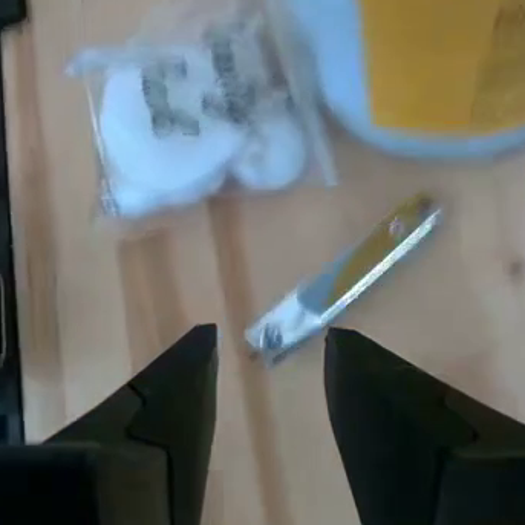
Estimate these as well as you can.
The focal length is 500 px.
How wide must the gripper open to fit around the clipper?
Approximately 1.5 cm.

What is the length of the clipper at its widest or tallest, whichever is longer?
Approximately 8.1 cm.

